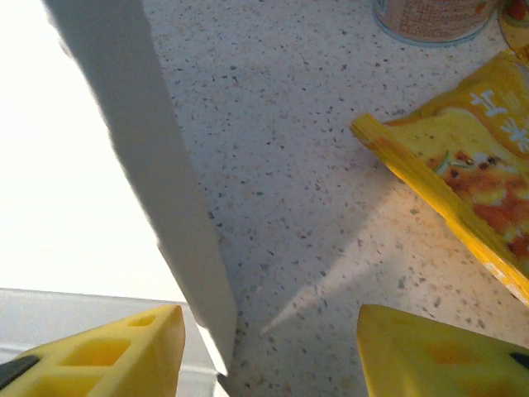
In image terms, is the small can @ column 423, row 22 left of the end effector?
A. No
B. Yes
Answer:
A
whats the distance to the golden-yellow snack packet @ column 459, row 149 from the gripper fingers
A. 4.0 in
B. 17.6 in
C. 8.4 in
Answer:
A
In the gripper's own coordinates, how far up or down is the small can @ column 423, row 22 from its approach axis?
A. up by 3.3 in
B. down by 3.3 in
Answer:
A
